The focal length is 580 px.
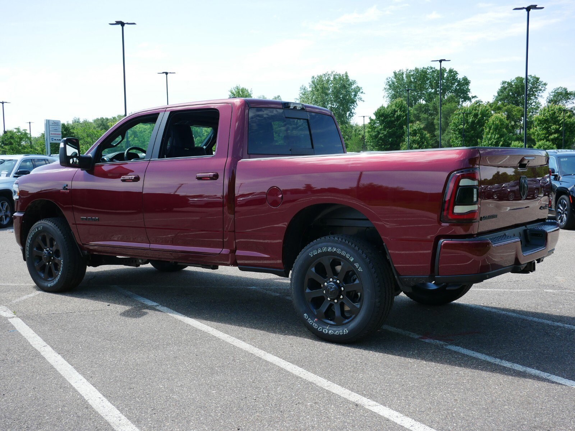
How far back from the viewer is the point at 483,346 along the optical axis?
4.38m

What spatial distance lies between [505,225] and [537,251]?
439mm

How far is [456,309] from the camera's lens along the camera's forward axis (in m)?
5.59

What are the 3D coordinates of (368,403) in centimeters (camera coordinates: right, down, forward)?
(46, 106, 327)

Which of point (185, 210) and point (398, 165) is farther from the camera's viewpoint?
point (185, 210)

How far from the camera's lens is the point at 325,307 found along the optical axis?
4.50 meters

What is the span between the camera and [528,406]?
3213mm

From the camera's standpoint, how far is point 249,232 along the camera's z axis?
488 centimetres

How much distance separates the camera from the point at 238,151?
16.5ft

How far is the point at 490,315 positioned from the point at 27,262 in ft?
16.6

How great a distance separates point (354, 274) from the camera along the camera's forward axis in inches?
174

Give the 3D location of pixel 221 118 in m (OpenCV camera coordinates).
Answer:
(-0.60, -0.88, 5.24)

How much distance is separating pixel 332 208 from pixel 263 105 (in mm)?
1376

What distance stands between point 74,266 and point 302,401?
12.7 ft

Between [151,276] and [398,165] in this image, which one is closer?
[398,165]

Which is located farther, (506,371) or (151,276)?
(151,276)

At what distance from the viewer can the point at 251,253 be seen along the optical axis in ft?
16.1

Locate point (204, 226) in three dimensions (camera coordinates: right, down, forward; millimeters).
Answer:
(-730, 97, 5113)

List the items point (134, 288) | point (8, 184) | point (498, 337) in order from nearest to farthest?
1. point (498, 337)
2. point (134, 288)
3. point (8, 184)

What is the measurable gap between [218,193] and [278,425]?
241 cm

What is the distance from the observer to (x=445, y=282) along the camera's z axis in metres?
4.02

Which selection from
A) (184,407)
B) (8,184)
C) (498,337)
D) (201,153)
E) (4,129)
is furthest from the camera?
(4,129)

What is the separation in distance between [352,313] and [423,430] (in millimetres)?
1537
